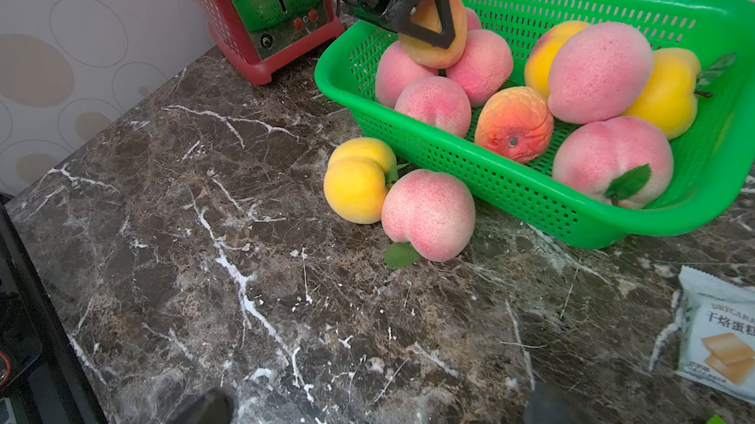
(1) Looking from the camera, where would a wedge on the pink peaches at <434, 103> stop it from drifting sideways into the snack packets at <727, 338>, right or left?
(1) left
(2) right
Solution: 2
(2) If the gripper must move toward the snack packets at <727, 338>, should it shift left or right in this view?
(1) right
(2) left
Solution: 1
